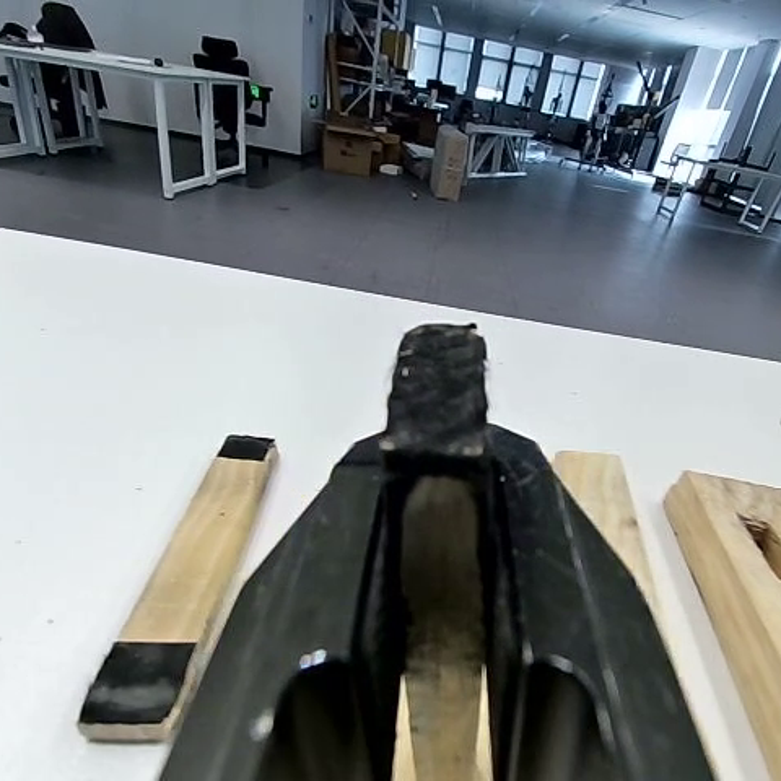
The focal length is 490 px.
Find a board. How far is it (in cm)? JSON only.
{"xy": [137, 698], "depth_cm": 13.1}
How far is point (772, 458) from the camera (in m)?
0.298
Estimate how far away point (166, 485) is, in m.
0.199
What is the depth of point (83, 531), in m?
0.176
